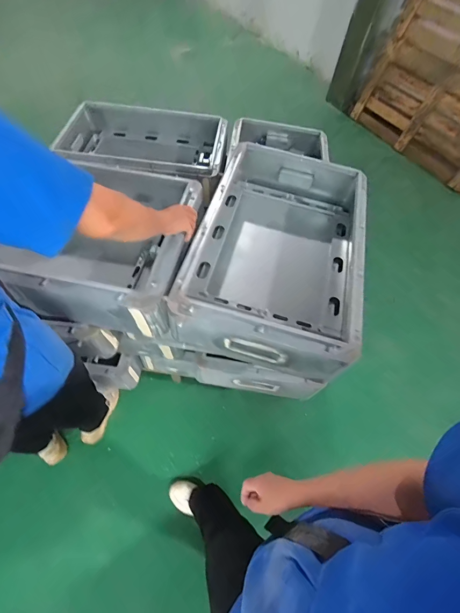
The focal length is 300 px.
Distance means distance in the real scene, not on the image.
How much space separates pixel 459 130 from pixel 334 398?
219.8 centimetres

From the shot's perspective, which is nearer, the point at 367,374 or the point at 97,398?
the point at 97,398

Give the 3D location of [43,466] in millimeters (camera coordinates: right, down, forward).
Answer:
(-656, 563, 1060)

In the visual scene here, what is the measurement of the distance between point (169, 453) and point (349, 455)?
793mm

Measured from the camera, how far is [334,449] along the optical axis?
134.9 cm

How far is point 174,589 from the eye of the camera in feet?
3.325

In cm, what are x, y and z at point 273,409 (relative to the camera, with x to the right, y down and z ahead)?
(19.2, 45.2, 132.2)

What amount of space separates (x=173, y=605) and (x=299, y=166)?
1.490 metres

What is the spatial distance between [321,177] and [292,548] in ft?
3.118

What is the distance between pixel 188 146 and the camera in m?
1.357

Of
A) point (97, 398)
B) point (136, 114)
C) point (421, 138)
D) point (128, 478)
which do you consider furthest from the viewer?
point (421, 138)

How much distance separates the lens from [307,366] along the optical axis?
66.1 centimetres

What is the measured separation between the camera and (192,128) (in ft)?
4.413

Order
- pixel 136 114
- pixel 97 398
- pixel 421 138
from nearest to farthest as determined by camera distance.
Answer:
pixel 97 398 → pixel 136 114 → pixel 421 138

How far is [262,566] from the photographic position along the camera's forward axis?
41.2cm

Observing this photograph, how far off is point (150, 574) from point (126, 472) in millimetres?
328

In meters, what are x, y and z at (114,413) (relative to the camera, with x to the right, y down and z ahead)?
(-0.461, 0.426, 1.202)

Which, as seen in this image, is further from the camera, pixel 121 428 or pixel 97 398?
pixel 121 428

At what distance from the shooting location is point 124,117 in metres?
1.352

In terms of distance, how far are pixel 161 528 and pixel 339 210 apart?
1286 mm

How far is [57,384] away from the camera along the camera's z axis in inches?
22.45

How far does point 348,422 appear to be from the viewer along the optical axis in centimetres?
137.4

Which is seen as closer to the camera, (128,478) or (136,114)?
(128,478)
